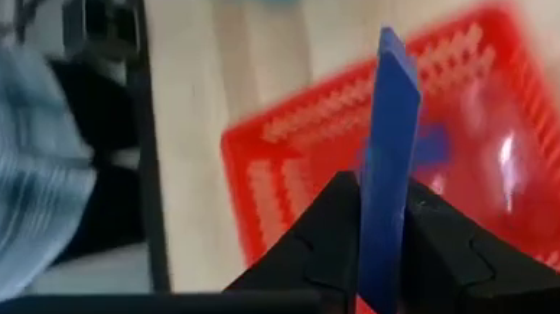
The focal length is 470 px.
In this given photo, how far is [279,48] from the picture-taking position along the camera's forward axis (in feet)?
0.990

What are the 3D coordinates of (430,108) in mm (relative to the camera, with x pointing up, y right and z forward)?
(25, 78, 237)

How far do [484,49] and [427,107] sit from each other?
0.044 m

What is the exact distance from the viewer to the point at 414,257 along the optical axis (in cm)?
7.9

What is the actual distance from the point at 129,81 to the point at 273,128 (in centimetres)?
17.9

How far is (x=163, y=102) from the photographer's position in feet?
1.180

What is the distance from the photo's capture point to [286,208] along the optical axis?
0.843 ft

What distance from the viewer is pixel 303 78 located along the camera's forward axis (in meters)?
0.290

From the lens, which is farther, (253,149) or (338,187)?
(253,149)

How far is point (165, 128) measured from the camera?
1.170 ft

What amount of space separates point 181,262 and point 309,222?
0.899 feet

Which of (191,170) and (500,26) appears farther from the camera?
(191,170)

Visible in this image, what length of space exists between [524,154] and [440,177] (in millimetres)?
42

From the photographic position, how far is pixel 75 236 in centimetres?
58.5

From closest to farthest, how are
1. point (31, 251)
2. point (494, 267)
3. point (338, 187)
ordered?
point (494, 267) → point (338, 187) → point (31, 251)

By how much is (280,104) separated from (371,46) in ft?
0.243

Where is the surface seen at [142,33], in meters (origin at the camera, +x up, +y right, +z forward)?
(0.096, -0.105, 0.370)

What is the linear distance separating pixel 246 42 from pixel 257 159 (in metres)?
0.104

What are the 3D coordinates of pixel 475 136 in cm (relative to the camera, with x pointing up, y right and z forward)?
(1.0, 9.7, 22.4)

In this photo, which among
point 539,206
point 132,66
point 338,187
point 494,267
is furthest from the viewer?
point 132,66

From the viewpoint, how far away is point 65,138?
2.011ft

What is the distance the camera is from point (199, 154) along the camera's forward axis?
335mm
